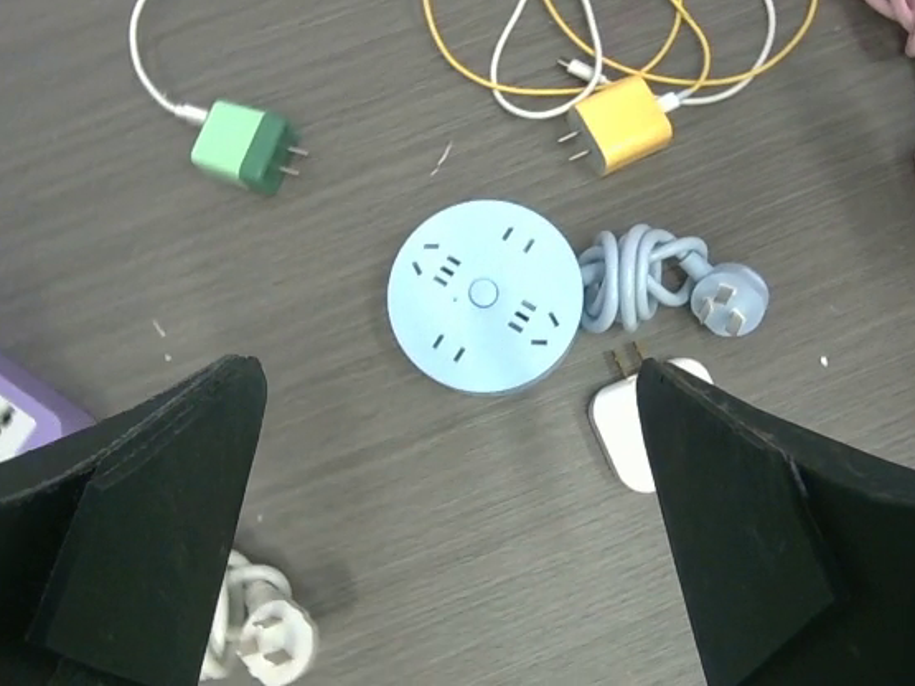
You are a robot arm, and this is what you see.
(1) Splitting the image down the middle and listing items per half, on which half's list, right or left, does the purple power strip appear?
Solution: Left
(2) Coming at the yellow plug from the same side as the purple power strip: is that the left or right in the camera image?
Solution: Left
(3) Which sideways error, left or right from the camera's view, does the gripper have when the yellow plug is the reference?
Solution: Left
